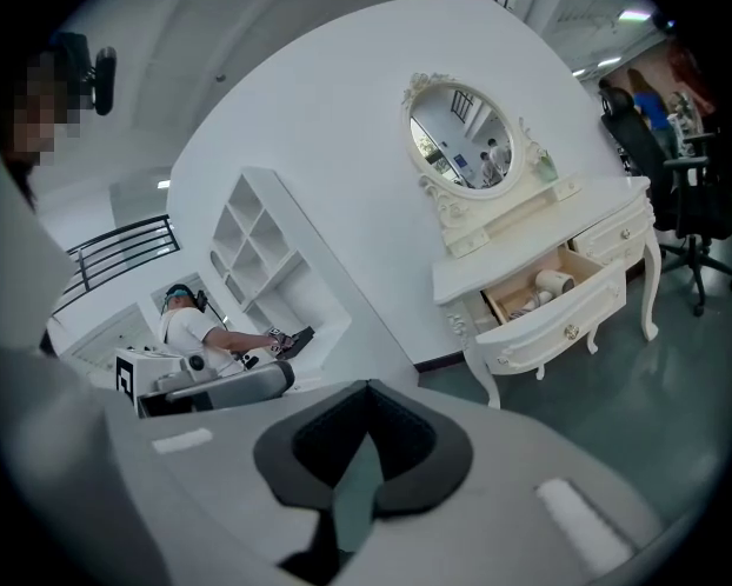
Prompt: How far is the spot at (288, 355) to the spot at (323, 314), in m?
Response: 0.412 m

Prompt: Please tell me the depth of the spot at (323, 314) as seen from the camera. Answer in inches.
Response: 53.1 in

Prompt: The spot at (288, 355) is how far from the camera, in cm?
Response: 104.8 cm

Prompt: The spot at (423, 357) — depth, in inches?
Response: 49.8 in

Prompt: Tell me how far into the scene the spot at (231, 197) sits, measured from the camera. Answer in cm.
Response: 90.9 cm

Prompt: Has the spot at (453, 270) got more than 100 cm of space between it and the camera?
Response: No

